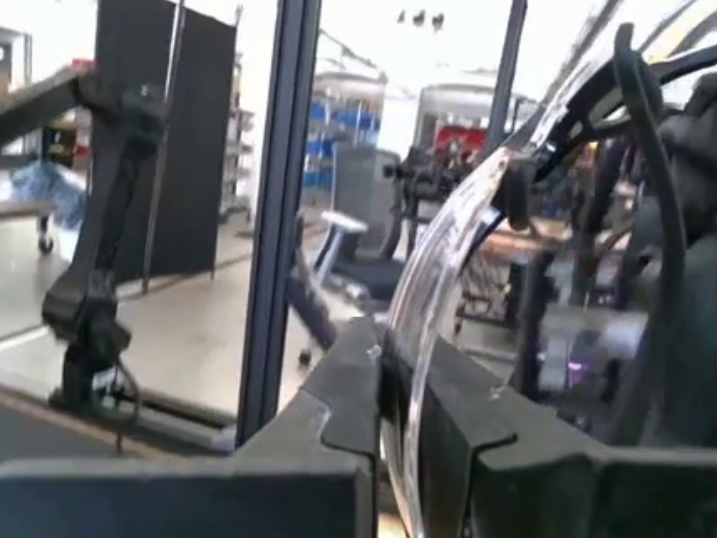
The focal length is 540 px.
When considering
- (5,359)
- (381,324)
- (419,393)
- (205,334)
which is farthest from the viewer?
(205,334)

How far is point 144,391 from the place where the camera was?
70.5cm

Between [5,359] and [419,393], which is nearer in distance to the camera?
[419,393]

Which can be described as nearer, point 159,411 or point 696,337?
point 696,337

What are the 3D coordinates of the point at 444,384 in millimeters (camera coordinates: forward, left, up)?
(76, -12, -16)

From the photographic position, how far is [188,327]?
2984 mm

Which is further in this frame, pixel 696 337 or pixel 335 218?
pixel 335 218

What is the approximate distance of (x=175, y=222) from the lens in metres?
3.483

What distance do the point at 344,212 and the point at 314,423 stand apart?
8.282 ft

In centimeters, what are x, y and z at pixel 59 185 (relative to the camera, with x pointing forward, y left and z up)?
(344.8, 198.0, 55.3)

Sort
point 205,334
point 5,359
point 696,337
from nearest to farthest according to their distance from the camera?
point 696,337 < point 5,359 < point 205,334

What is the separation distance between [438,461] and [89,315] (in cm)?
65.2

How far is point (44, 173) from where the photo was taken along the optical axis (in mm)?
3418

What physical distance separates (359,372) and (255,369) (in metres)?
0.517

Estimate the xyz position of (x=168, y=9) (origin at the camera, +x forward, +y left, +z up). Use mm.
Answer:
(3129, 1140, 1555)

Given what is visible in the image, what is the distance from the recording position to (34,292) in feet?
10.044

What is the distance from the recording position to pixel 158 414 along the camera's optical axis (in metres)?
0.667

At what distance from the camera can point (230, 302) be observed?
11.506ft

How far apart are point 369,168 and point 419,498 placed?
242.4 centimetres

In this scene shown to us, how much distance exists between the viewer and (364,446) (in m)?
0.061

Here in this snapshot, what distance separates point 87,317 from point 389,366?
63.2cm

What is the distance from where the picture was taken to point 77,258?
65.1 centimetres

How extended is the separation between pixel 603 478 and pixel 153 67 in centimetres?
352.6
